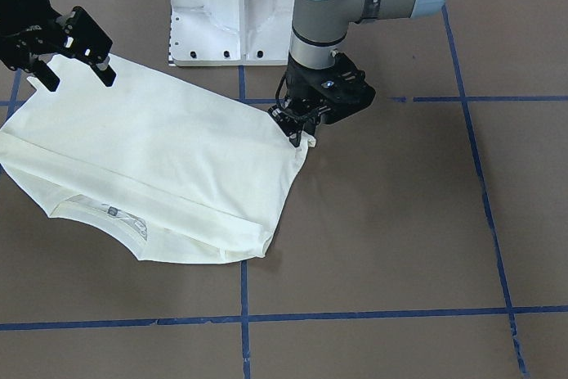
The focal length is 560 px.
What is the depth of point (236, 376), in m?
0.799
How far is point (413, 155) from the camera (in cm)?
97.0
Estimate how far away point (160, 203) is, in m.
0.898
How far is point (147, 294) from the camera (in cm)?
84.5
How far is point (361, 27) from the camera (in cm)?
108.1
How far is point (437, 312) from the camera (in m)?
0.851
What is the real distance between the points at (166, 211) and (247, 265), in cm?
15.8
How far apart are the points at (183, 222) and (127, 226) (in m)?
0.089
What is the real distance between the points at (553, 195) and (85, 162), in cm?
78.0
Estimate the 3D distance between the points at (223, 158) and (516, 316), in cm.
52.0
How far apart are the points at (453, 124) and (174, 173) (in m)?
0.499
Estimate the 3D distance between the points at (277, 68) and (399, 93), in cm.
22.5
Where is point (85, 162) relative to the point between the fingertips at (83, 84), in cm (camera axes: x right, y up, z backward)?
-6.4, -7.4, -18.7
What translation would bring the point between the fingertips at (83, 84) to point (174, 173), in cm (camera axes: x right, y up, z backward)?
8.1, -9.2, -19.0
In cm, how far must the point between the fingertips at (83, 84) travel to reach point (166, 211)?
23.8
